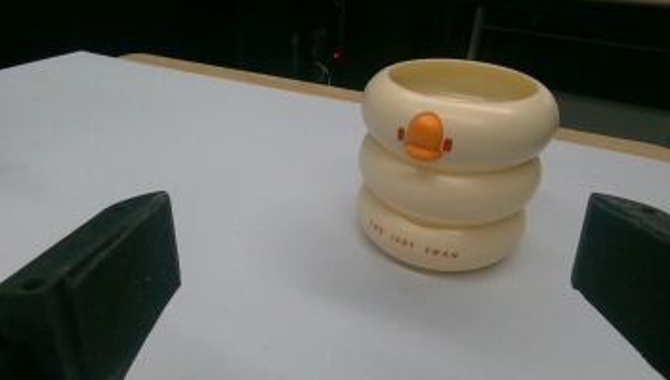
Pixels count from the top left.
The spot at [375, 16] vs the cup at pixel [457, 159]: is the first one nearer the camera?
no
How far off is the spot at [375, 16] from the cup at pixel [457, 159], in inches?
70.1 inches
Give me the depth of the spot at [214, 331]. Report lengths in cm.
19.9 centimetres
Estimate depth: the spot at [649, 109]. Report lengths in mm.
1399 millimetres
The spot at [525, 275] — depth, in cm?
23.3 centimetres
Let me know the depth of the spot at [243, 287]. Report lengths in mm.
225 millimetres
